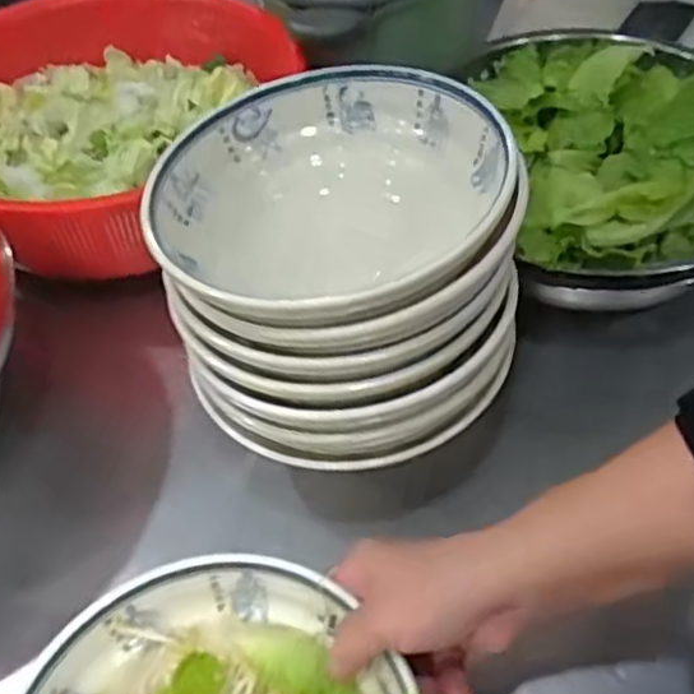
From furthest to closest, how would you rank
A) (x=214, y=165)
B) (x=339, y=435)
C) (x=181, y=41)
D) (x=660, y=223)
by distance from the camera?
(x=181, y=41), (x=660, y=223), (x=214, y=165), (x=339, y=435)

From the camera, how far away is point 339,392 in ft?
1.512

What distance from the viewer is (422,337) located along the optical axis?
44.4 centimetres

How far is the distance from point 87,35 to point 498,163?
628 millimetres

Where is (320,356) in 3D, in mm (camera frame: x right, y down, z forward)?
(-14, 5, 439)

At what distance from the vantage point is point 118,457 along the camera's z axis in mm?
648

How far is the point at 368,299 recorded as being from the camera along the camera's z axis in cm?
41.3

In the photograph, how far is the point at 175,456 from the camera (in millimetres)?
637

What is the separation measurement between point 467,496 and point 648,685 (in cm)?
16.5

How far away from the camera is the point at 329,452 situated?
50.1 centimetres

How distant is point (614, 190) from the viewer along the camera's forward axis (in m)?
0.623

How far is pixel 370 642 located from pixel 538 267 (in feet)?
0.947

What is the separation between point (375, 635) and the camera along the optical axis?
0.412 metres

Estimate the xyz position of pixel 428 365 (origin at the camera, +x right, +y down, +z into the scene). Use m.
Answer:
(0.045, 0.010, 0.460)

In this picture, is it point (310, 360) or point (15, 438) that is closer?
point (310, 360)

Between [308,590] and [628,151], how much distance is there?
410 mm

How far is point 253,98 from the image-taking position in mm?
539

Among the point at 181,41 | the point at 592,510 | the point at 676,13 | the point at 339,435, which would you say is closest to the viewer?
the point at 592,510

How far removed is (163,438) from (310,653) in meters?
0.252

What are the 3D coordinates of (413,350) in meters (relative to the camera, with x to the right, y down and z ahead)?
(0.036, 0.001, 0.446)

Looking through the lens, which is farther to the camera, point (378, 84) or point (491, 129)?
point (378, 84)

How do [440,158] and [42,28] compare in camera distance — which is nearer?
[440,158]

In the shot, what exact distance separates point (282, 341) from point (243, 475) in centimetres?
20.5
